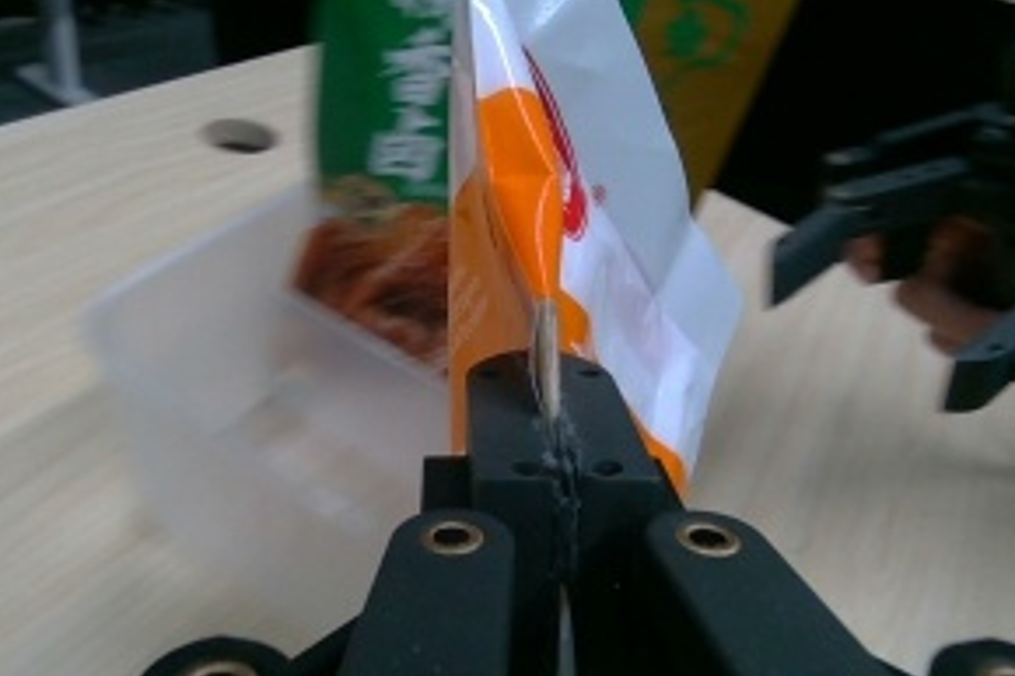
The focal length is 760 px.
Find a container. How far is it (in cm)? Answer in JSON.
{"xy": [281, 418], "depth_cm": 32.8}
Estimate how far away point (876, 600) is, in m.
0.33
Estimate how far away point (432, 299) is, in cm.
30.5
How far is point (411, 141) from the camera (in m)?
0.26
